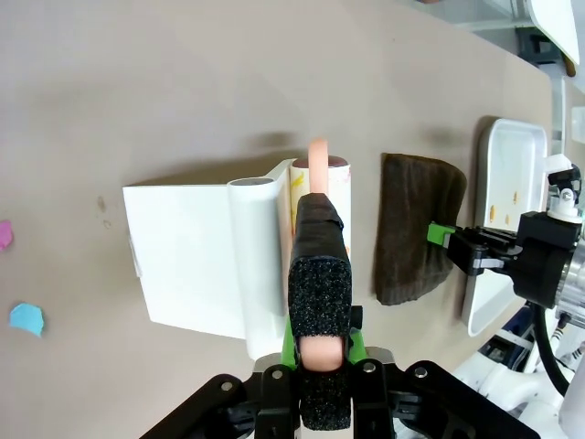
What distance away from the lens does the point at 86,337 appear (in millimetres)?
208

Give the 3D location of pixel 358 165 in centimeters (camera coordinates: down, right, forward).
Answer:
(-5.5, 6.3, 30.7)

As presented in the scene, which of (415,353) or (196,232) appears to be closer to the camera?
(196,232)

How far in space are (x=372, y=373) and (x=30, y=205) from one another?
21.9 centimetres

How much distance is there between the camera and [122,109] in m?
0.190

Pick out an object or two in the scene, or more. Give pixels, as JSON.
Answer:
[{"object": "roller", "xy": [335, 188]}]

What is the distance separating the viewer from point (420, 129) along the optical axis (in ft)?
1.131

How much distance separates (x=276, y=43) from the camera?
23.5 cm

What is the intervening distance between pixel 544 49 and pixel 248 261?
3725 millimetres

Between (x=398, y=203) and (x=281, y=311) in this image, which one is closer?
(x=281, y=311)

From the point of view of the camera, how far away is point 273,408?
0.083 meters

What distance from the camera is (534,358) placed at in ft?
5.120

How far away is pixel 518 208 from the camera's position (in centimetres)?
55.7

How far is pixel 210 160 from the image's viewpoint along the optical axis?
23.3 cm

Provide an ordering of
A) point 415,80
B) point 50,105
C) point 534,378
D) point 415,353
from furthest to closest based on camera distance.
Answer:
point 534,378
point 415,353
point 415,80
point 50,105

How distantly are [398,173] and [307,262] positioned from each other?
0.262 m

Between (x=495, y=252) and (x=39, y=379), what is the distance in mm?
427

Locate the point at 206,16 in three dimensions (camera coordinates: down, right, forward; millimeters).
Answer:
(-151, -63, 201)
